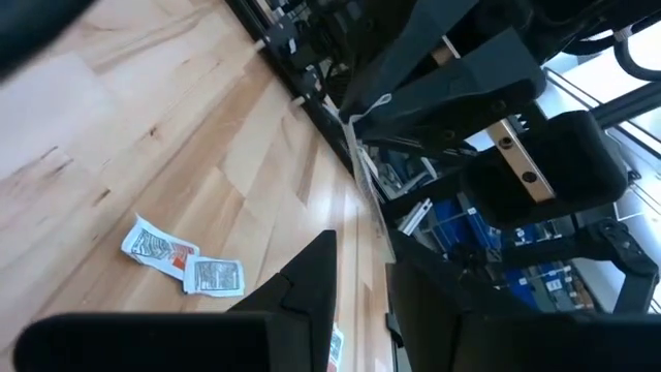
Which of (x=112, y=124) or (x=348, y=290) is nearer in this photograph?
(x=112, y=124)

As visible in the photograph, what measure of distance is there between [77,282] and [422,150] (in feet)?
0.641

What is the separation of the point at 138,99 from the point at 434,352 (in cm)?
28.8

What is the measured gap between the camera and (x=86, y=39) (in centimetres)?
24.8

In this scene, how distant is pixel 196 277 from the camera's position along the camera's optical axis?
0.242 metres

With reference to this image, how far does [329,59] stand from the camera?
1.815 ft

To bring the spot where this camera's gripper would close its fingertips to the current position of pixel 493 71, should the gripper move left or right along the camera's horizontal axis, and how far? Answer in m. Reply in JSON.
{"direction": "right", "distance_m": 0.052}

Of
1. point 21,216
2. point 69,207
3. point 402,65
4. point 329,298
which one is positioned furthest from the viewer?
point 69,207

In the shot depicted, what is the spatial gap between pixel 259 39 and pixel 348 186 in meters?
0.287

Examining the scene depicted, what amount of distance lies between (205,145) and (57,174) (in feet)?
0.442

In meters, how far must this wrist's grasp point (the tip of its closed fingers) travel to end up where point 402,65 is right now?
0.062

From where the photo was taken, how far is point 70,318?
0.114ft

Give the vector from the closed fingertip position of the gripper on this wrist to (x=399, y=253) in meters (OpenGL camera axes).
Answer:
(0.007, 0.002, 0.021)

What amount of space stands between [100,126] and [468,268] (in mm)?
770

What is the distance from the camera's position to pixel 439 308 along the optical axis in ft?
0.217

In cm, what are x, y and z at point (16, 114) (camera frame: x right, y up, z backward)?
(-17.8, 4.2, -18.6)

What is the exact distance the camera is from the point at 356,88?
105mm

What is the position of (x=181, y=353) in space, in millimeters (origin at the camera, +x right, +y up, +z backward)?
(-16, -18, -36)

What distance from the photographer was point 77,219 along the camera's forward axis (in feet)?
0.626

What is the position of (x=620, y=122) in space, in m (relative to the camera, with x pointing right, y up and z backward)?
(0.488, 0.113, -0.562)

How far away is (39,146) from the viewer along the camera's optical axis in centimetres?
19.0

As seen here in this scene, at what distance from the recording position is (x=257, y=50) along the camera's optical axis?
0.518 m

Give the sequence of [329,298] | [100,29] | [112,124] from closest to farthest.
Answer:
[329,298] → [112,124] → [100,29]

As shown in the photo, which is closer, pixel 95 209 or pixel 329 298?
pixel 329 298

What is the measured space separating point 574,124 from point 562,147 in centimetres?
1.1

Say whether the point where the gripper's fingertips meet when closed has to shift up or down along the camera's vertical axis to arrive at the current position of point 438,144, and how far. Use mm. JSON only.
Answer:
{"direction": "up", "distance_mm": 41}

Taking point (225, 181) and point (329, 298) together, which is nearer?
point (329, 298)
